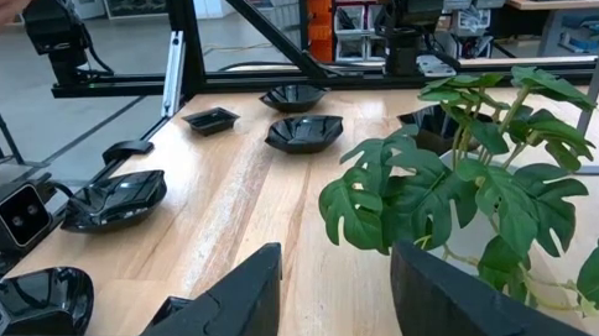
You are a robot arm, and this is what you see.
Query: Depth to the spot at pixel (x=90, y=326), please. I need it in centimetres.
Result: 26.6 cm
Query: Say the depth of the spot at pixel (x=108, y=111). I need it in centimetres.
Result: 309.9 cm
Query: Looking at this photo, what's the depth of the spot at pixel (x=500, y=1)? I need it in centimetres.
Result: 189.4 cm
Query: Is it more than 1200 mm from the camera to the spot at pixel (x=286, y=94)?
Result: No
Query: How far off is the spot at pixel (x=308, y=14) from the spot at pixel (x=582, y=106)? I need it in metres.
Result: 2.353 m
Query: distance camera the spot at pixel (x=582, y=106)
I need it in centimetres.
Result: 24.0 cm
